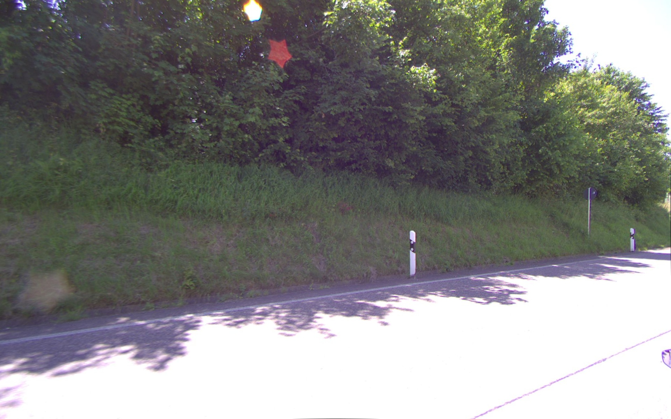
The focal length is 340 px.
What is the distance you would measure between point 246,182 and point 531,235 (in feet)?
37.9

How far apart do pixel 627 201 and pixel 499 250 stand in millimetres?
23297

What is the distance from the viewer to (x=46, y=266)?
516 centimetres

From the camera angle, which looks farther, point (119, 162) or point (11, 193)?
point (119, 162)

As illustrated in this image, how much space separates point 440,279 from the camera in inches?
298

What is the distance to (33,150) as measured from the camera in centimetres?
680

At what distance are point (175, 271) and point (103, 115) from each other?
14.9 feet

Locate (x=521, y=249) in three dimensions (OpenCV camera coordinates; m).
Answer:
(6.58, 1.28, 12.31)

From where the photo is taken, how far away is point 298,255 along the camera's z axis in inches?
300

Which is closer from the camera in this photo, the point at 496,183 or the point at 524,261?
the point at 524,261

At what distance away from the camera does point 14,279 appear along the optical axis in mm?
4921

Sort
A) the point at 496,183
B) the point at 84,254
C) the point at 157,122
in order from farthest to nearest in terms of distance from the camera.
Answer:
the point at 496,183 > the point at 157,122 > the point at 84,254

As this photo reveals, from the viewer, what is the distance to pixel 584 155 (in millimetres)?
22609

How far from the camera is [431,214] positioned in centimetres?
1162

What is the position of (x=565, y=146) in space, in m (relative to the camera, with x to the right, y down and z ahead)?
(10.57, -2.91, 15.95)

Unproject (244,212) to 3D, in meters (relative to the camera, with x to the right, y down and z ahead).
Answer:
(-2.11, 0.01, 7.73)

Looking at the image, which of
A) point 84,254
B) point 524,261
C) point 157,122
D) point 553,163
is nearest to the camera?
point 84,254

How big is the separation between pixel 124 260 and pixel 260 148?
186 inches

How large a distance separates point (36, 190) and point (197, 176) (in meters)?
2.87

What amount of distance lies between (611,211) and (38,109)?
1039 inches

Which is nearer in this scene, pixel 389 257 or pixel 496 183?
pixel 389 257

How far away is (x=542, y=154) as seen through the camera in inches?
634

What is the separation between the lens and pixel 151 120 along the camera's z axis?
8446 mm
